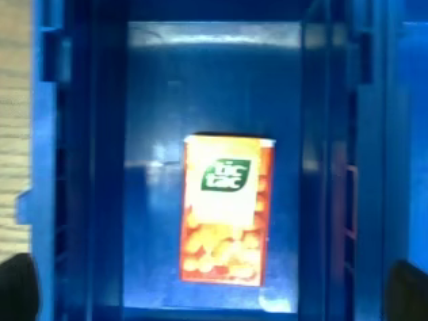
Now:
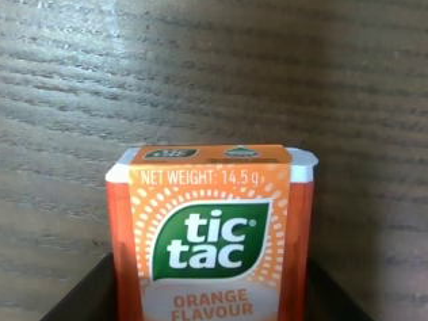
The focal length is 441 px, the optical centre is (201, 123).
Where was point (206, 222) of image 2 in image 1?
moved
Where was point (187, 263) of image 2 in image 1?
moved
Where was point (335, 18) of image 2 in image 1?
out of view
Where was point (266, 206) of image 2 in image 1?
moved
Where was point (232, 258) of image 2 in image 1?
moved
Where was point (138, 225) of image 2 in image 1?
moved
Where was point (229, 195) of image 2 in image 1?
moved
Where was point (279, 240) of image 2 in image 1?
moved
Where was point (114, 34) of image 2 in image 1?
out of view
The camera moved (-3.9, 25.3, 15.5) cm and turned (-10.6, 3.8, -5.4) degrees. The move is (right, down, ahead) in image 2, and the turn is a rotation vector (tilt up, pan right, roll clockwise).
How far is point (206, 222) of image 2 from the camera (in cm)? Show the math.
In image 1: it moved, so can't triangulate
Depth ≈ 7.3 cm
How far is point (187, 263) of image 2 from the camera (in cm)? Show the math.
In image 1: it moved, so can't triangulate
Depth ≈ 7.4 cm
